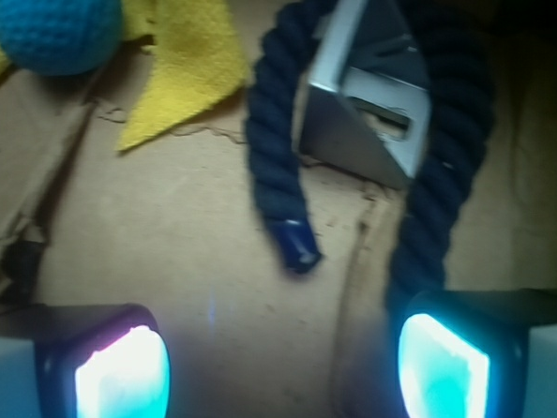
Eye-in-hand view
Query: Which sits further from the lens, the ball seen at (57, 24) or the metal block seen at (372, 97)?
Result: The metal block
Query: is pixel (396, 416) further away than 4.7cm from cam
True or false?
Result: True
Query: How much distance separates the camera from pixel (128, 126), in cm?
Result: 10.5cm
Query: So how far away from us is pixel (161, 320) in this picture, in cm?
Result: 9.5cm
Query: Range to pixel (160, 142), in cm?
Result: 10.9cm
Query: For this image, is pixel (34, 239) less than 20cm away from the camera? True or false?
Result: True
